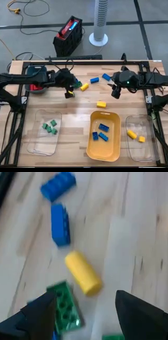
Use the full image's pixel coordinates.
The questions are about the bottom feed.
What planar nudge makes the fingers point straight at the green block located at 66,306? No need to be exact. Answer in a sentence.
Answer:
Aiming the tool tip at the green block located at 66,306 without moving forward requires 1 in left and 3 in down.
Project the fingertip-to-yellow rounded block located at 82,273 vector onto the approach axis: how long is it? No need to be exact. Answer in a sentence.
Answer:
Only counting the approach direction, the yellow rounded block located at 82,273 is forward of the fingertip plane by 5 in.
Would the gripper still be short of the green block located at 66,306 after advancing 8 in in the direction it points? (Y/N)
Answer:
N
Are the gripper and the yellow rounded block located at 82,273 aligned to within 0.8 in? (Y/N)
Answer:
N
